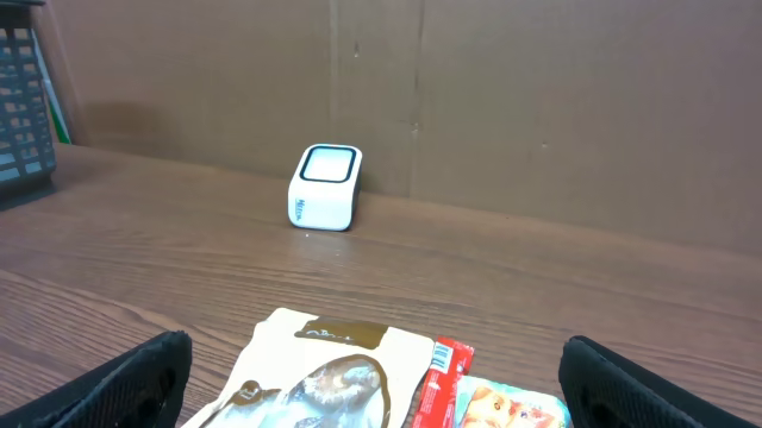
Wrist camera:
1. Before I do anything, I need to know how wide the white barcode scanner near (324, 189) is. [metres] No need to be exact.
~0.09 metres
